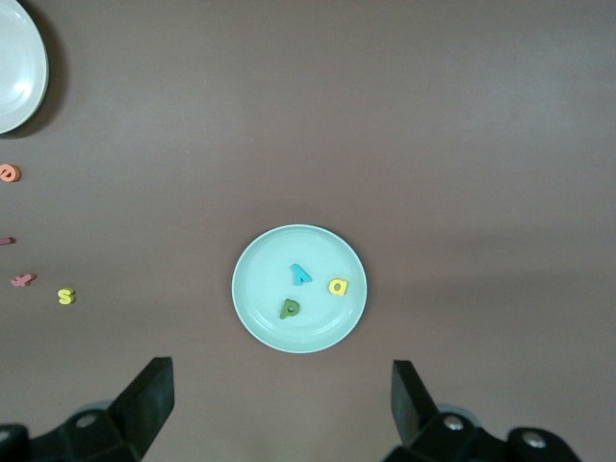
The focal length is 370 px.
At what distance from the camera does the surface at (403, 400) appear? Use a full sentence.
The depth at the surface at (403, 400) is 5 in.
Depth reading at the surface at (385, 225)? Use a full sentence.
In camera coordinates, the surface at (385, 225) has a depth of 22 in.
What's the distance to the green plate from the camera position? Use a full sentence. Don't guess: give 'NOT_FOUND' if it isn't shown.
The green plate is at a depth of 22 in.
